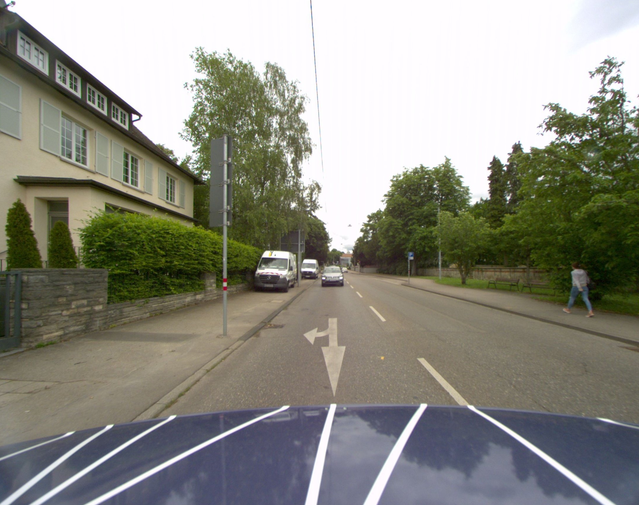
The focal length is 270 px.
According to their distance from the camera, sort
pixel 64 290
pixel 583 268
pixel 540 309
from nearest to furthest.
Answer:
pixel 64 290 → pixel 583 268 → pixel 540 309

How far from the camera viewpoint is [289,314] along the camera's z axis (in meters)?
9.91

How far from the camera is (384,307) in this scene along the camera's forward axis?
11.2 metres

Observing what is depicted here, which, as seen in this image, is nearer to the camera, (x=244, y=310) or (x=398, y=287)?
(x=244, y=310)

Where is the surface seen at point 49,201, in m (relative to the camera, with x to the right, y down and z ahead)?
(-8.58, -1.59, 9.20)

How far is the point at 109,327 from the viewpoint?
646 centimetres

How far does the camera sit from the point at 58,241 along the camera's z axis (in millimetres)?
7962

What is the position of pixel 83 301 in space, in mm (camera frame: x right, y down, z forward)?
(-4919, 1046, 5856)

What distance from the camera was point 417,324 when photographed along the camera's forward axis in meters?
7.83

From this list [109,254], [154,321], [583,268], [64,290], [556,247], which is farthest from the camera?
[556,247]

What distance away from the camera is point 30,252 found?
23.4ft

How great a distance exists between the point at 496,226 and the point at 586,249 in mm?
35656

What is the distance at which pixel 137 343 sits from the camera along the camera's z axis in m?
5.84

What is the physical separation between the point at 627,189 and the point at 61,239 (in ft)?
51.3

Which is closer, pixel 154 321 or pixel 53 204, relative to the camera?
pixel 154 321

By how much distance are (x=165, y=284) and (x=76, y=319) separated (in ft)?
10.0

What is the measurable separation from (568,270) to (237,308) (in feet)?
44.1

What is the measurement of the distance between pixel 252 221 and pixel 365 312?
35.4ft

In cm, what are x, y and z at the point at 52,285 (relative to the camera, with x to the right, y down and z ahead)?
(-493, 63, 523)

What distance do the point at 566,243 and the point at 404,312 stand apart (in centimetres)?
608

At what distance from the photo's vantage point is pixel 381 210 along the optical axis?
67.6 m

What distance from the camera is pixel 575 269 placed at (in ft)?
30.7

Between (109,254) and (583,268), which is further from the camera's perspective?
(583,268)
